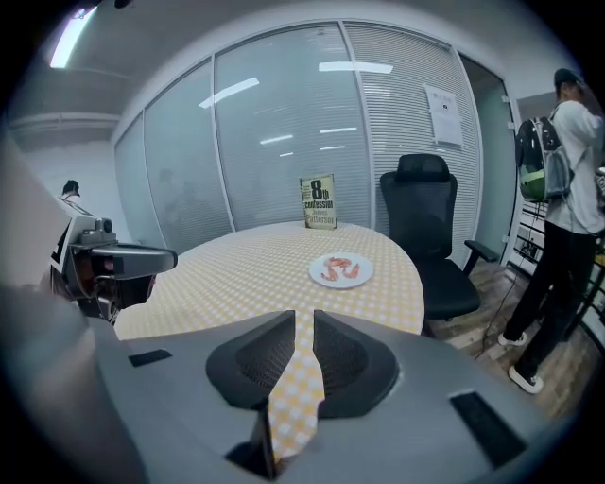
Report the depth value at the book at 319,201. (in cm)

It's roughly 64.0 centimetres from the lens.

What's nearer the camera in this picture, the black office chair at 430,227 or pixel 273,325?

Should be pixel 273,325.

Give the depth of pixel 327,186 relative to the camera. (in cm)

Pixel 327,186 sits about 58.7 centimetres away.

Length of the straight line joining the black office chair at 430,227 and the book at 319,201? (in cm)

Roughly 71.5 centimetres in a straight line.

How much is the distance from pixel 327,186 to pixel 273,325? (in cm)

About 59.7 centimetres, straight-line.

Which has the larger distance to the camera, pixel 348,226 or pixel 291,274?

I think pixel 348,226.

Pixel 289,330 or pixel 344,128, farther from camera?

Pixel 344,128.

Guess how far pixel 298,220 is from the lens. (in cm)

Approximately 98.8 centimetres.

